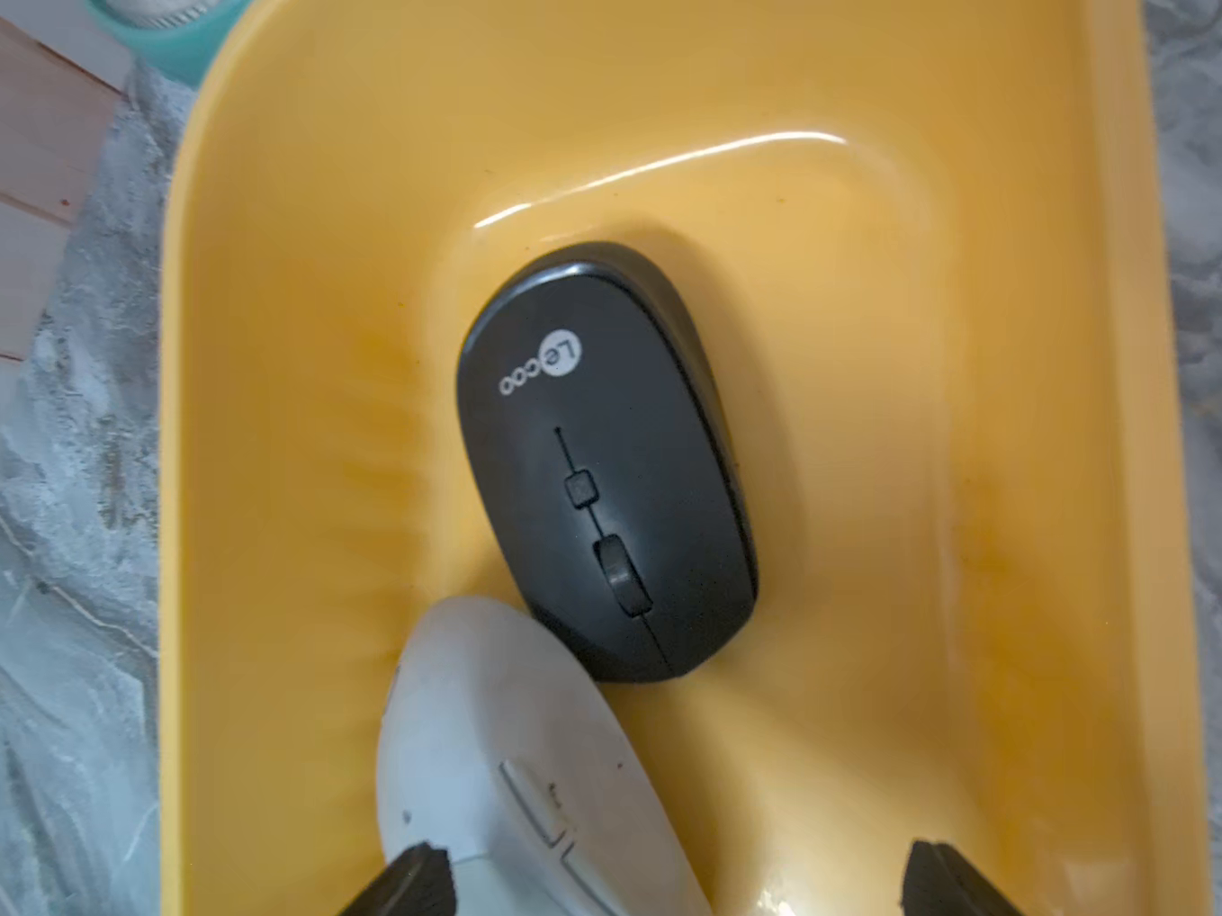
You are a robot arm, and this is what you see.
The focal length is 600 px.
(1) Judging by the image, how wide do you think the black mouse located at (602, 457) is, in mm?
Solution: 61 mm
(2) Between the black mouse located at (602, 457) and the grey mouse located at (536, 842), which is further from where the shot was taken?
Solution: the black mouse
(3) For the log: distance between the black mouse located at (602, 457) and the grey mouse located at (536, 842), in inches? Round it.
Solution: 3 in
